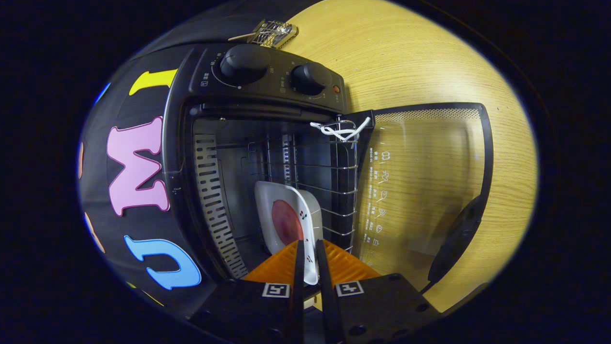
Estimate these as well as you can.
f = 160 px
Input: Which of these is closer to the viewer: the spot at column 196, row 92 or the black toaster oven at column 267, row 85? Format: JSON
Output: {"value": "spot at column 196, row 92"}
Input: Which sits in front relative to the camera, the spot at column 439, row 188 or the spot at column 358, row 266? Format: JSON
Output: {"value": "spot at column 358, row 266"}
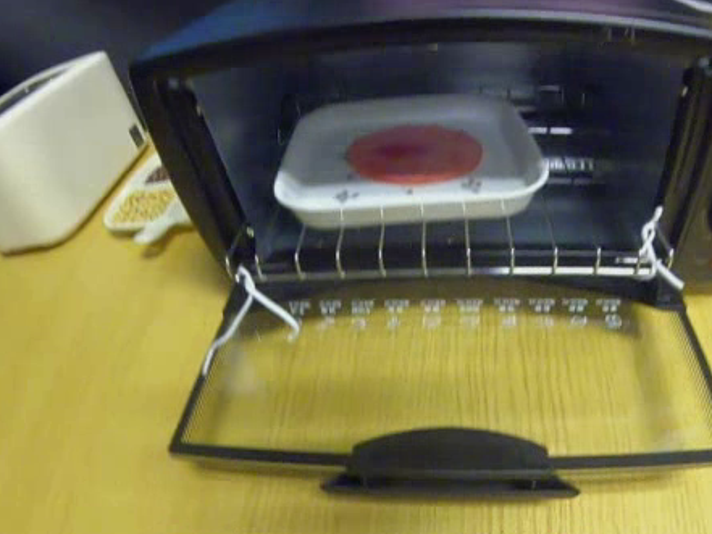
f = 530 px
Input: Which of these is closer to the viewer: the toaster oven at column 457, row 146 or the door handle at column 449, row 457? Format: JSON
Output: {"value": "door handle"}
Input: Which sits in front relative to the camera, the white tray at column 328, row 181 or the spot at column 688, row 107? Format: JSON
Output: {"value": "spot at column 688, row 107"}
